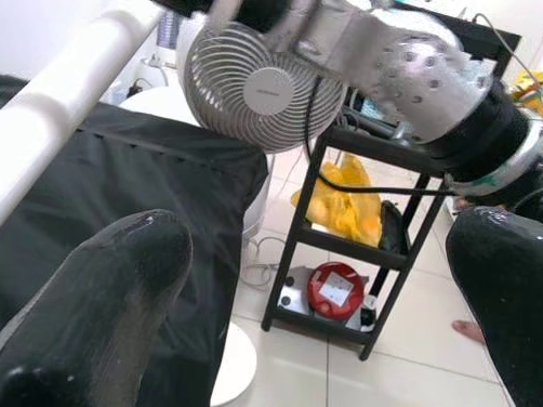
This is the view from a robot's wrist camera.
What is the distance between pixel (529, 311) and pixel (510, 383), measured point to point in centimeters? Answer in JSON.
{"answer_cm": 1.6}
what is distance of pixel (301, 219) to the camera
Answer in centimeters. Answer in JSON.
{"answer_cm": 103.9}
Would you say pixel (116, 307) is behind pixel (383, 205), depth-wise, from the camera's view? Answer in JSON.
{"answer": false}
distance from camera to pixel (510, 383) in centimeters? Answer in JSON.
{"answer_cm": 7.9}
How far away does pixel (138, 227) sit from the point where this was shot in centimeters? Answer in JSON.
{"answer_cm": 8.6}
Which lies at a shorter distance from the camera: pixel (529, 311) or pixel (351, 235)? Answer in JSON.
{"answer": "pixel (529, 311)"}
